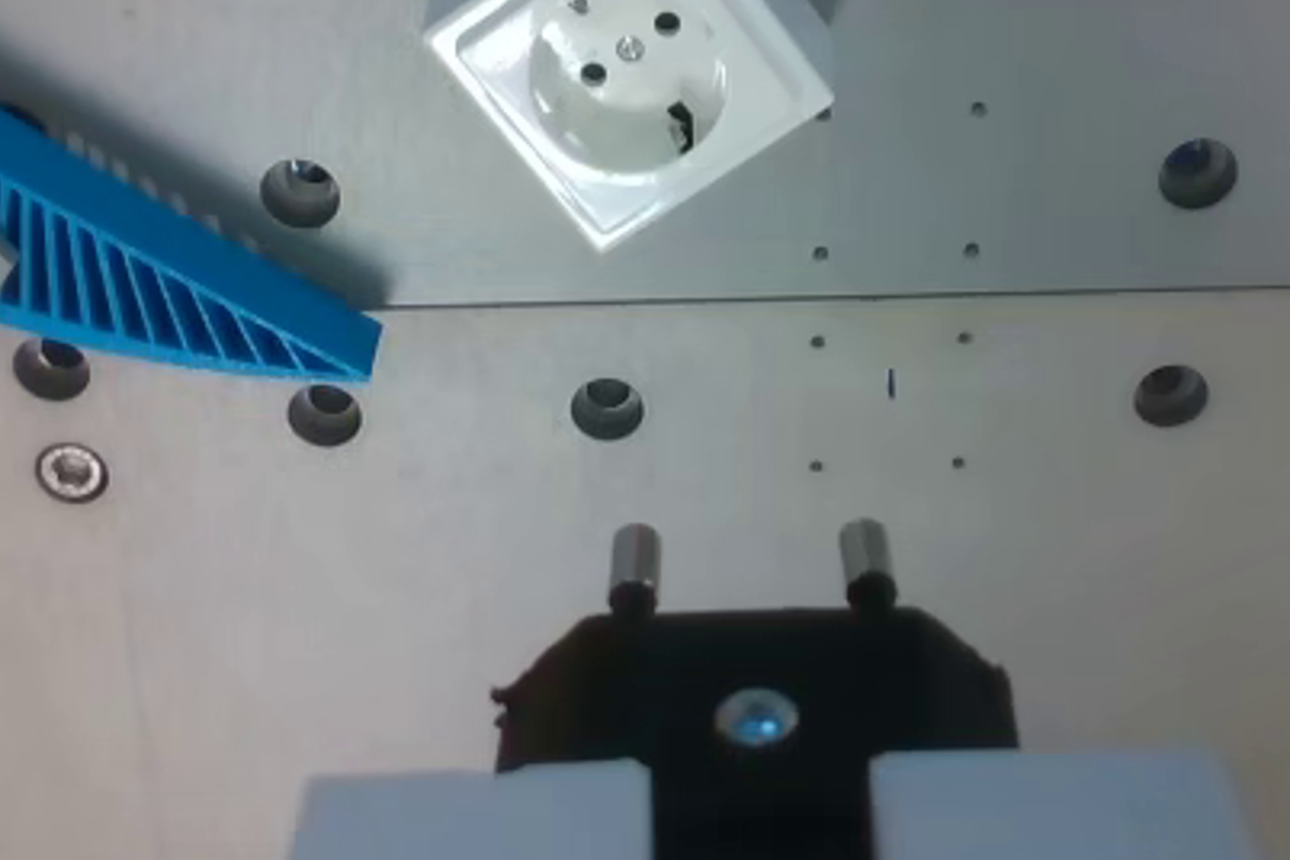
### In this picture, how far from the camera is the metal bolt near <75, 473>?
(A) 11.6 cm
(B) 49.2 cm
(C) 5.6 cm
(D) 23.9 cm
(B) 49.2 cm

